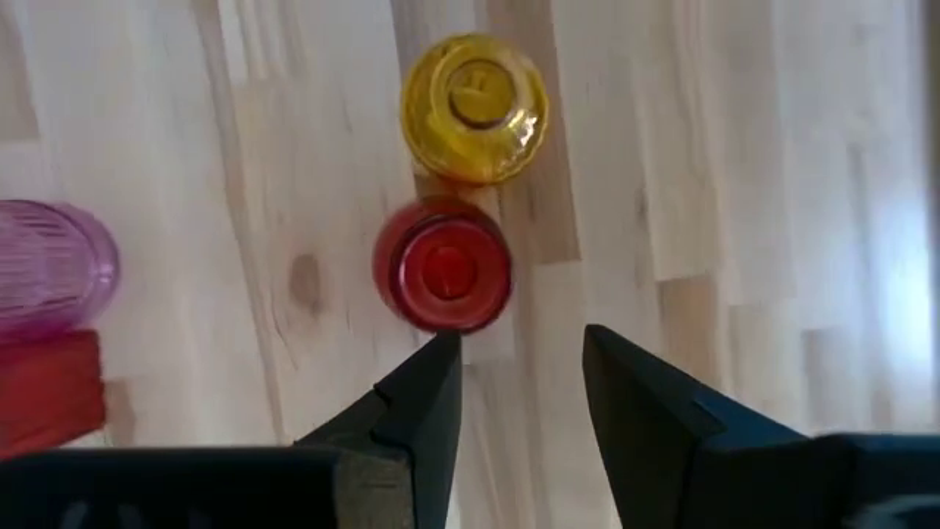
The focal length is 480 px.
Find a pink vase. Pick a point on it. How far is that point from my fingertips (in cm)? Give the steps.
Where the fingertips would meet: pixel (525, 348), depth ≈ 10.9 cm
Pink vase: pixel (60, 269), depth ≈ 21.1 cm
Forward = object depth - fingertip depth = 21.1 - 10.9 = 10.2 cm
Right of the fingertips ≈ -19.7 cm
Down from the fingertips ≈ -1.7 cm
Total distance = √(forward² + right² + down²) = √(10.2² + (-19.7)² + (-1.7)²) = 22.2 cm
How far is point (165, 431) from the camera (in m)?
0.25
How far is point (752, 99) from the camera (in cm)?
27.9
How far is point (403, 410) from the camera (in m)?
0.07
